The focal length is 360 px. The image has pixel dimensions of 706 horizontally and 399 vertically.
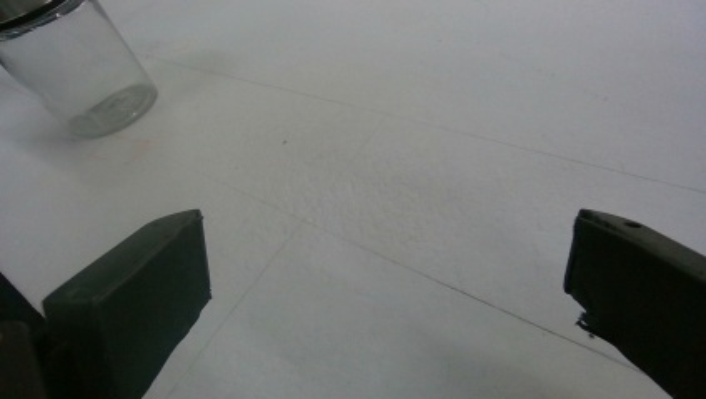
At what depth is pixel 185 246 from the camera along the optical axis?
79mm

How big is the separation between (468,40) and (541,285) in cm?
20.0

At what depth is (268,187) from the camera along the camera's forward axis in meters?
0.213

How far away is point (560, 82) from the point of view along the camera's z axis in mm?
228

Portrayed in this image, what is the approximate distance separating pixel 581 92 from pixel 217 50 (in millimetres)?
299

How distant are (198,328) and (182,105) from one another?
192 mm

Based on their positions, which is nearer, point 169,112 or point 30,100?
point 169,112

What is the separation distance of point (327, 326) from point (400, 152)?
0.355ft

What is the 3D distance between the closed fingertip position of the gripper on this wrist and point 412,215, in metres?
0.075

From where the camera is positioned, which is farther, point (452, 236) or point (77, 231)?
point (77, 231)

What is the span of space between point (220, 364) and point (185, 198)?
0.352 ft

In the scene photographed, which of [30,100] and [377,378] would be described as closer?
[377,378]

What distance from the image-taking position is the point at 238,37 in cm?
34.5

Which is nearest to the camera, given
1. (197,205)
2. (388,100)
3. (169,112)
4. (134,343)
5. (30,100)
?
(134,343)

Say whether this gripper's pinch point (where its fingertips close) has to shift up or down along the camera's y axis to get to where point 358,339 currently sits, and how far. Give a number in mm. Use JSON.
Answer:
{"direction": "down", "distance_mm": 50}

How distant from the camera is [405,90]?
248 millimetres

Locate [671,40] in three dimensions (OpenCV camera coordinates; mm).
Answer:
(211, -105, 236)

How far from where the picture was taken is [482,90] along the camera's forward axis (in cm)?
23.5

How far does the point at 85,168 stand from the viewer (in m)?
0.258

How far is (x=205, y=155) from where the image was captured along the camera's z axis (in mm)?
242

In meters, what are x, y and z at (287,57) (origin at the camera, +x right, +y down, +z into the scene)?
(-0.054, -0.121, 0.304)

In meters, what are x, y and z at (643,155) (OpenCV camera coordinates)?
(0.150, -0.023, 0.184)

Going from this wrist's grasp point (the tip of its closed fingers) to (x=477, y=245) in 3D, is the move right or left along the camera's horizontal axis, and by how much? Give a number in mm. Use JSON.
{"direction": "right", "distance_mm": 49}

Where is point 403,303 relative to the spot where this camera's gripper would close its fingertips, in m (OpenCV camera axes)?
(0.014, 0.036, 0.044)

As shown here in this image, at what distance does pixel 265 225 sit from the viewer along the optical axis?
19.6 centimetres

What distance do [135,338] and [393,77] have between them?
0.238m

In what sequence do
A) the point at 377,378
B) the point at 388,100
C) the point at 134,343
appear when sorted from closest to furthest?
the point at 134,343 < the point at 377,378 < the point at 388,100
